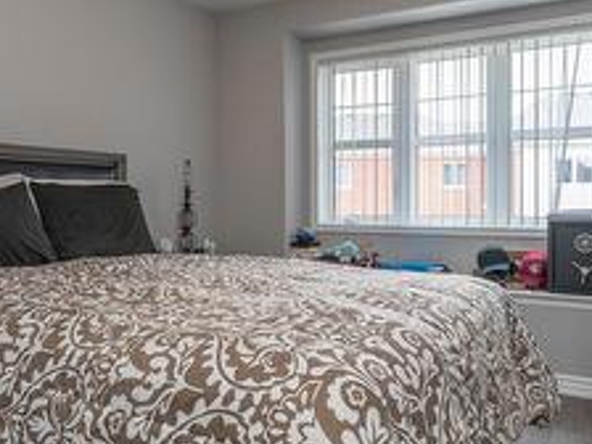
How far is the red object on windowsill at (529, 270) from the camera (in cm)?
348.3
